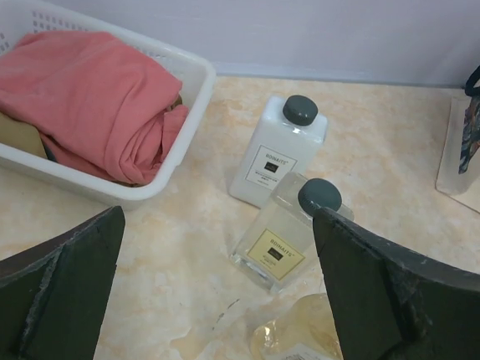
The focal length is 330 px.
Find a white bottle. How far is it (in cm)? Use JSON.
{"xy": [279, 152], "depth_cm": 37.5}
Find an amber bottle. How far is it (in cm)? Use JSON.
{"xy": [304, 345], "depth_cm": 25.3}
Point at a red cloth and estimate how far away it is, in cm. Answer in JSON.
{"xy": [79, 90], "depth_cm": 38.8}
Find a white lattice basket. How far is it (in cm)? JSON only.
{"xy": [191, 69], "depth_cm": 48.4}
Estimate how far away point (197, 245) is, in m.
0.42
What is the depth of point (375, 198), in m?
0.53
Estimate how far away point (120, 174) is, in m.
0.37
